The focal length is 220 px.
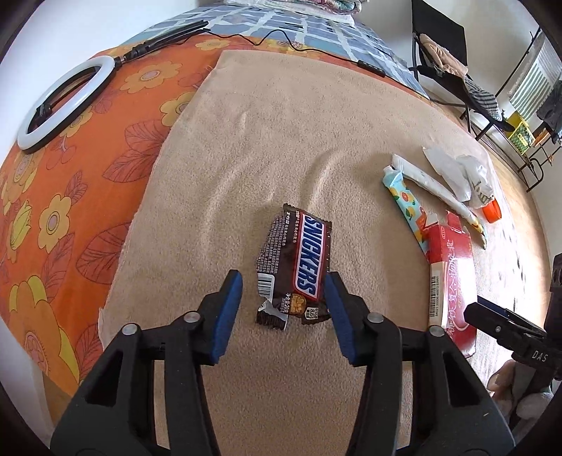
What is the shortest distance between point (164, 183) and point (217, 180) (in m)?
0.045

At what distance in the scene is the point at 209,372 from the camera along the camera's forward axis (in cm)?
10.8

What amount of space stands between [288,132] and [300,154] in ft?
0.099

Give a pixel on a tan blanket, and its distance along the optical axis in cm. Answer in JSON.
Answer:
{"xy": [281, 147], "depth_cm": 19.1}

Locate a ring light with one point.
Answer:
(63, 102)

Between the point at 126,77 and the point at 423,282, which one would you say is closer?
the point at 423,282

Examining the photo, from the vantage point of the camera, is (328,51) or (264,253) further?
(328,51)

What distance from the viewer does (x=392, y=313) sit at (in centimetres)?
14.5

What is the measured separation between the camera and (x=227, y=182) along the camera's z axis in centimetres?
16.5

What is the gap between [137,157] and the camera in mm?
172

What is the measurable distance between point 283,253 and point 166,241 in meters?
0.083

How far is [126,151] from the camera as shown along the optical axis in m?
0.173

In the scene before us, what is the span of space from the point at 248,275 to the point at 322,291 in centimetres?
5.0

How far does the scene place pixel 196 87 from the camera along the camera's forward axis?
0.228 metres

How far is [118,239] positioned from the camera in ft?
0.455

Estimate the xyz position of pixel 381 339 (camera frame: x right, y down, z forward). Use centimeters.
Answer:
(3.5, 4.1, 6.2)

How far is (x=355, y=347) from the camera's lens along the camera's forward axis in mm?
63

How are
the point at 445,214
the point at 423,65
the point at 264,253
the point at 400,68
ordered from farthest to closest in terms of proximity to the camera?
the point at 423,65 > the point at 400,68 > the point at 445,214 > the point at 264,253

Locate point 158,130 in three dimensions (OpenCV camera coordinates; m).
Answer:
(-0.131, -0.097, 0.190)
